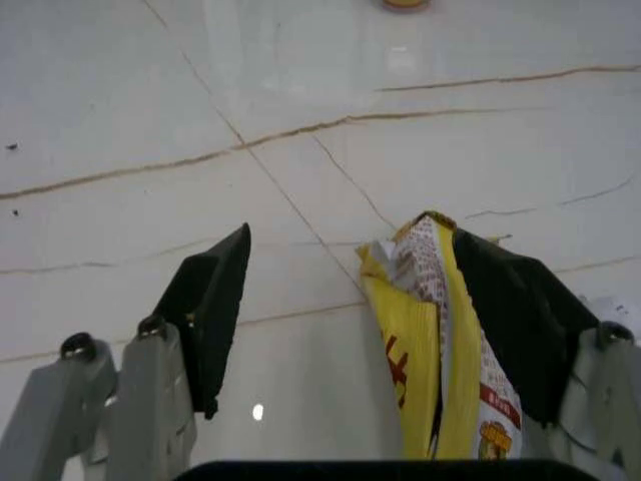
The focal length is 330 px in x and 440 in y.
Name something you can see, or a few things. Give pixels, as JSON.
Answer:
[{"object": "crumpled yellow-and-white wrapper", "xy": [431, 351]}]

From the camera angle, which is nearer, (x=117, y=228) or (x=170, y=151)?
(x=117, y=228)

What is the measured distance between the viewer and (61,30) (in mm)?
335

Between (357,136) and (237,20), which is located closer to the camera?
(357,136)

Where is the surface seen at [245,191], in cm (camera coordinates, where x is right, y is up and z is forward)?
(-4.6, 2.3, 20.9)

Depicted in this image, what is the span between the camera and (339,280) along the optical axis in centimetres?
17.3

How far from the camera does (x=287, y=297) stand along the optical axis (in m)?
0.168

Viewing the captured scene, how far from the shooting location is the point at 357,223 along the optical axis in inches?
7.59

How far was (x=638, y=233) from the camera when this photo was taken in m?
0.185

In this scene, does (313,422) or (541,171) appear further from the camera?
(541,171)

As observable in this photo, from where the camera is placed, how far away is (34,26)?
13.39 inches

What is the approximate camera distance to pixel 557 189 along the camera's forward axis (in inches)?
8.06

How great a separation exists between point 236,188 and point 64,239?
10.3cm

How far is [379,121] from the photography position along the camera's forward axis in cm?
24.5

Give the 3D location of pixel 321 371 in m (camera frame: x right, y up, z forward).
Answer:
(0.002, -0.045, 0.148)

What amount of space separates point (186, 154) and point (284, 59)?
120 millimetres

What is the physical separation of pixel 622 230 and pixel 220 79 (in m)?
0.294

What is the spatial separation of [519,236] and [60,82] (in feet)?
1.207
